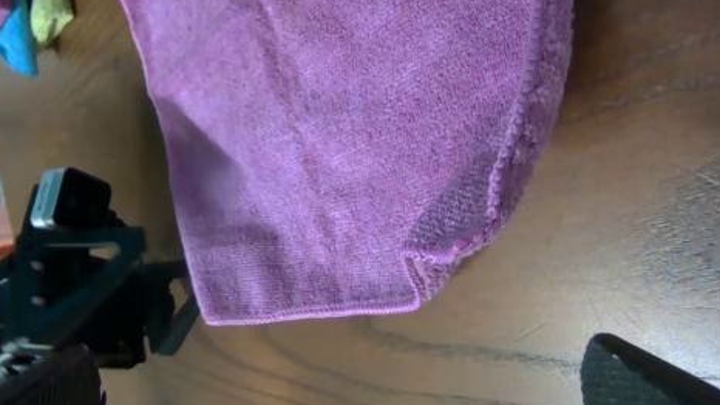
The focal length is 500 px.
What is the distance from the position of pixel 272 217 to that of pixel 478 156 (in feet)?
0.43

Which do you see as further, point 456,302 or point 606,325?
point 456,302

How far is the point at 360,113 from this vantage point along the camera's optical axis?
0.21 metres

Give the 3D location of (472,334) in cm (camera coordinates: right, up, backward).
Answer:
(4.3, -5.1, -19.7)

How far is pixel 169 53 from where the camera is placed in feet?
1.05

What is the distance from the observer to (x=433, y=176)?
188 millimetres

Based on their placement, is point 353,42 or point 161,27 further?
point 161,27

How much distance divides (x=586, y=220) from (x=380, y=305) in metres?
0.09

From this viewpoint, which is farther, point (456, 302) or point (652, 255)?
point (456, 302)

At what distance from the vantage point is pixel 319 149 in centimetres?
23.1

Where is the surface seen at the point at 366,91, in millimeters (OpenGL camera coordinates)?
(3, 45, -206)

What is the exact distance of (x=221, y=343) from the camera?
1.159 feet

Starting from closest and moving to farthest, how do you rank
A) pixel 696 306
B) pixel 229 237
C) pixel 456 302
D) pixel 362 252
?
pixel 696 306 < pixel 456 302 < pixel 362 252 < pixel 229 237

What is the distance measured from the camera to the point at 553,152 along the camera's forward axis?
16.1 cm

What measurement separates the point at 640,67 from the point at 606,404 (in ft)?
0.31

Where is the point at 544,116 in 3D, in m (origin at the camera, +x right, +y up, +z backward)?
(0.049, 0.023, -0.137)

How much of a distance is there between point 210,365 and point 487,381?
0.25 m

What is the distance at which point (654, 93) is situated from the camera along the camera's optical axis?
0.457 ft

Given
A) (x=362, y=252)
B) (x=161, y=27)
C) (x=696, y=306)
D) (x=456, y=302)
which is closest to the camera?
(x=696, y=306)

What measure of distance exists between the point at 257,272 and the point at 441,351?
12.0 centimetres

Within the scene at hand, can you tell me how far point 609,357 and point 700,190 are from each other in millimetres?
72

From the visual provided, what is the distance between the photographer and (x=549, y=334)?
0.569ft

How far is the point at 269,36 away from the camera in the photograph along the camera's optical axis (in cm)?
24.3
